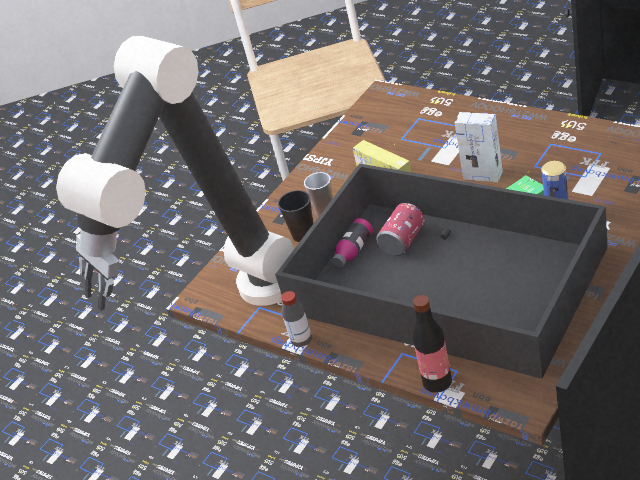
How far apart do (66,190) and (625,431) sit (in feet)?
4.104

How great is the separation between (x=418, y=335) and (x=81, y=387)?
174.0 cm

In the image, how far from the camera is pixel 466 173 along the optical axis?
2686 millimetres

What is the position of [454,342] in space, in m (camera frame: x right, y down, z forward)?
(0.273, 0.208, 2.246)

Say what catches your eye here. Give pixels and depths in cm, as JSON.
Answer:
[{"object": "bottle", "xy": [295, 320], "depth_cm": 233.5}]

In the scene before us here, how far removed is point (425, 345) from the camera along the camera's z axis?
6.972 ft

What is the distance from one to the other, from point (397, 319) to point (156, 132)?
2527 mm

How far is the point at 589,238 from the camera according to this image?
90.01 inches

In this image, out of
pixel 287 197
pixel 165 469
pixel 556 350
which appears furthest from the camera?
pixel 165 469

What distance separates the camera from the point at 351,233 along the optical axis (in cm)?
255.4

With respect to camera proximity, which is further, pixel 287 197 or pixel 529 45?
pixel 529 45

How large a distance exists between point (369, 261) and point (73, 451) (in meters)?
1.319

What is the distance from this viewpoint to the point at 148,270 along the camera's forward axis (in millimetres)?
3924

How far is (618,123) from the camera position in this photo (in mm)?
2744

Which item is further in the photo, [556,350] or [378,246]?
[378,246]

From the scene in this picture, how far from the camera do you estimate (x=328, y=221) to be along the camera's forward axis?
2538 mm

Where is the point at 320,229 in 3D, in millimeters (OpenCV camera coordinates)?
(1, -24, 2513)

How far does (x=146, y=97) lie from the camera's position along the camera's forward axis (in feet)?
6.627
